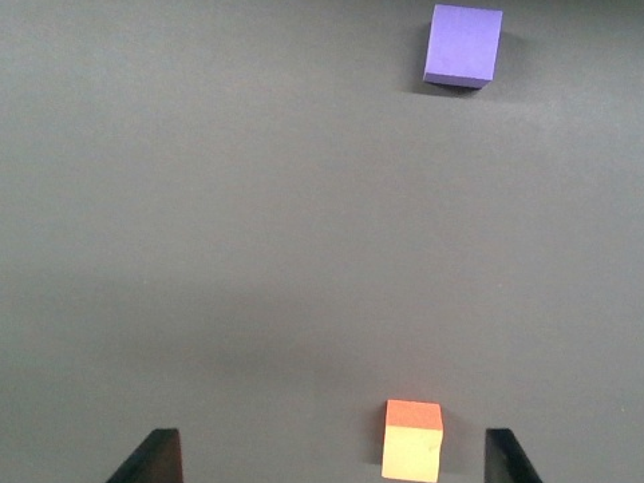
- Let me know whether the spot at pixel (597, 474) is farther from the camera than 32 cm.
1) No
2) Yes
- 2) Yes
- Let me know whether the spot at pixel (494, 286) is farther from the camera than 30 cm.
1) No
2) Yes
- 2) Yes
- Let me know whether the spot at pixel (68, 355) is farther from the camera than 100 cm.
1) No
2) Yes
- 1) No
- Let me know whether the spot at pixel (206, 406) is farther from the camera than 150 cm.
1) Yes
2) No
- 2) No
